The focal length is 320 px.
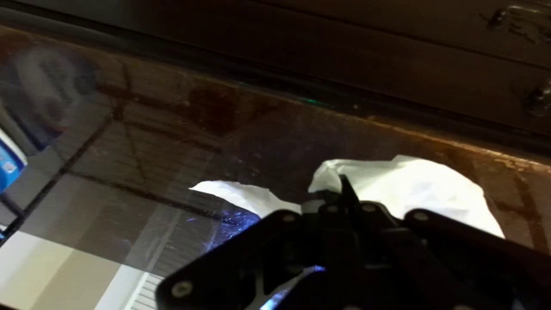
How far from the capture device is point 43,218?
1.756 feet

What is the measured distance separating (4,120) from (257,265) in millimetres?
352

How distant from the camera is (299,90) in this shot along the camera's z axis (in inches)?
7.95

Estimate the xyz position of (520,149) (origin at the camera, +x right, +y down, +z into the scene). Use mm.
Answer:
(145, -4, 189)

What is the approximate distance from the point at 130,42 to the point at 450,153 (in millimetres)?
219

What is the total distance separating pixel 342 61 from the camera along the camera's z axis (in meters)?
0.20

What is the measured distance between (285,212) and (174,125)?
0.528 feet

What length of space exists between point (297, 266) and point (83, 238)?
569mm

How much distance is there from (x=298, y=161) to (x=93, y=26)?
170 mm

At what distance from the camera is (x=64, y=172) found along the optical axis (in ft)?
1.23

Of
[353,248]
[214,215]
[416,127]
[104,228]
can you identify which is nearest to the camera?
[353,248]

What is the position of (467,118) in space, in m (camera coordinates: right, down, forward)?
(0.122, -0.025, 0.204)

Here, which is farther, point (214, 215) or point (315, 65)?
point (214, 215)

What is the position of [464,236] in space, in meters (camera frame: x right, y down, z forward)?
(0.064, 0.027, 0.108)

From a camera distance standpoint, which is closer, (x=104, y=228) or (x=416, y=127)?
(x=416, y=127)

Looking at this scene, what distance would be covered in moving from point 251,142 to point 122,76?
0.10 meters

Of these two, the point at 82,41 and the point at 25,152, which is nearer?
the point at 82,41

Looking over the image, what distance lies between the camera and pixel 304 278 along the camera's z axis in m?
0.09

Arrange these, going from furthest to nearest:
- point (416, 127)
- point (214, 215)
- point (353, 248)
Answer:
1. point (214, 215)
2. point (416, 127)
3. point (353, 248)

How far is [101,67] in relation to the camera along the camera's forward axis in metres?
0.22

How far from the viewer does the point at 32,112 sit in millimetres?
291

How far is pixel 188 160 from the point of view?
0.28m

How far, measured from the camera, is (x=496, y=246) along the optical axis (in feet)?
0.34
